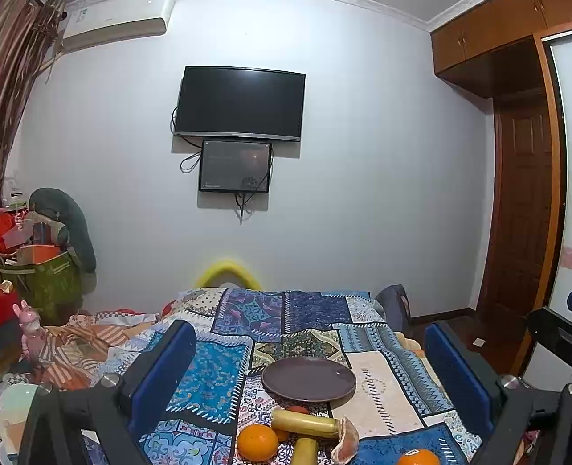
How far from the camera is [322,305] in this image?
852mm

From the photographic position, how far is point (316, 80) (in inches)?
60.37

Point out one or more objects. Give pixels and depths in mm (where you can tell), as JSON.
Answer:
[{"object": "peeled citrus segment", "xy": [345, 441], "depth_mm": 307}, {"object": "grey plush", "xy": [67, 219]}, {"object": "small red fruit", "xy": [299, 409], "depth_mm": 390}, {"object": "empty dark purple plate", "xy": [308, 379], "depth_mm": 518}, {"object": "TV", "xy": [240, 106], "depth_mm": 1412}, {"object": "bed", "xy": [318, 312], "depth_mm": 814}]

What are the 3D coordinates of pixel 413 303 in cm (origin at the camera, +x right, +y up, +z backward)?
(97.7, -54.3, -189.9)

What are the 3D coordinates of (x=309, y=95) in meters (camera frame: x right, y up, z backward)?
(0.132, 0.845, -1.541)

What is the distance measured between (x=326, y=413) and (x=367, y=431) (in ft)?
0.275

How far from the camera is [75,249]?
1268 mm

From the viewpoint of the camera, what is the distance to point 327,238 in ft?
5.527

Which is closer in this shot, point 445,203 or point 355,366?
point 355,366

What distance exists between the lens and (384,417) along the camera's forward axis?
15.50 inches

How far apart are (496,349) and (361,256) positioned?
1.287 m

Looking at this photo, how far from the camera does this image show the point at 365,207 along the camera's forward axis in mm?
1703

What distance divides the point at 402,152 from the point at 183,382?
5.925ft

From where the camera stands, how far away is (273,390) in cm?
44.8

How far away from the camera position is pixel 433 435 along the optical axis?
1.070ft

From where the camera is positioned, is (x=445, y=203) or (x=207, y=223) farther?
(x=445, y=203)

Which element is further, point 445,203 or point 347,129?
point 445,203

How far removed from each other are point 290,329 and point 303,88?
1333 millimetres
